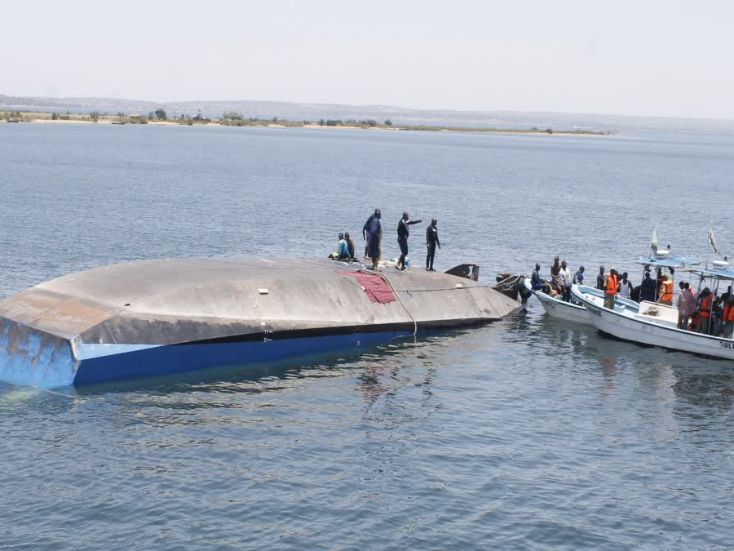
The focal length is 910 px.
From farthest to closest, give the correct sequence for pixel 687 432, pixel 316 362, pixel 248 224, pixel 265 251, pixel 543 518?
pixel 248 224, pixel 265 251, pixel 316 362, pixel 687 432, pixel 543 518

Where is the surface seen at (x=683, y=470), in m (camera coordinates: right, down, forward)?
(9.59, 5.91, 27.62)

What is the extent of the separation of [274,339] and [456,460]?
36.5 ft

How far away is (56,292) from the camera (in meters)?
35.1

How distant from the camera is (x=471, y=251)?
2567 inches

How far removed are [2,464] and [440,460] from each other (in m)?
12.5

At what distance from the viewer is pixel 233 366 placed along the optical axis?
35100mm

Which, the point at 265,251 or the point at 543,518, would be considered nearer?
the point at 543,518

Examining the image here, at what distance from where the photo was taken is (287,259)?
4422 cm

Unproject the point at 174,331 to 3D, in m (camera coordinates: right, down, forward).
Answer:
(-7.04, 2.03, 33.49)

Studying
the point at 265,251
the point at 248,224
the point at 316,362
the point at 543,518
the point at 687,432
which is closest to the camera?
the point at 543,518

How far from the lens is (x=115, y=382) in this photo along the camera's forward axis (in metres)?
32.1

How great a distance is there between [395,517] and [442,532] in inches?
55.9

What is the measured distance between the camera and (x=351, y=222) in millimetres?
79637

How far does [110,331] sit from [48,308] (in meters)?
3.13

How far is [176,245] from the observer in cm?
6382

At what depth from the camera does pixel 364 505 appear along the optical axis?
964 inches

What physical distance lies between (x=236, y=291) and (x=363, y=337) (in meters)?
6.15

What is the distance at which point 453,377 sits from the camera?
35.8 metres

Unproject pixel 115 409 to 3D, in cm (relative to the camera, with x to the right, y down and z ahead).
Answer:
(-819, 435, 2976)

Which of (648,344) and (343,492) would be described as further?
(648,344)

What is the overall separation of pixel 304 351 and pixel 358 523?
1448 cm
